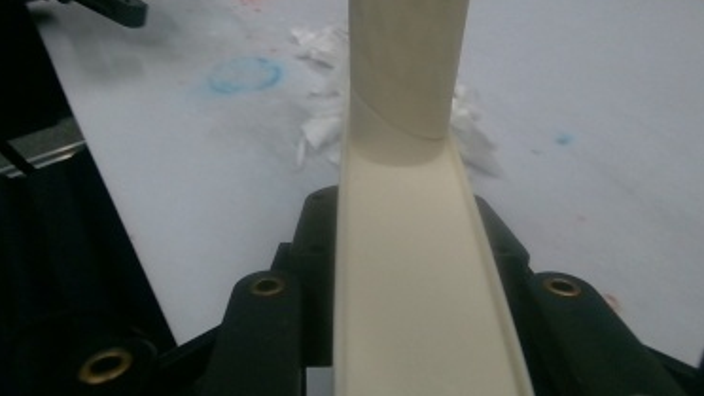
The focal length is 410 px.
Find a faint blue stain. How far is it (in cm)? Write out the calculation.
Pixel: (243, 74)
Opposite edges: (208, 80), (281, 69)
Apparent size = √((281 − 208)² + (80 − 69)²) = 74 px
True size ≈ 5.0 cm
Depth = focal length × true size / apparent size = 410 × 5.0 / 74 = 27.7 cm
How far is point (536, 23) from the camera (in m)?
0.332
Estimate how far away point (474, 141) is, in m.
0.238
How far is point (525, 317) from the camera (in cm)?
7.3
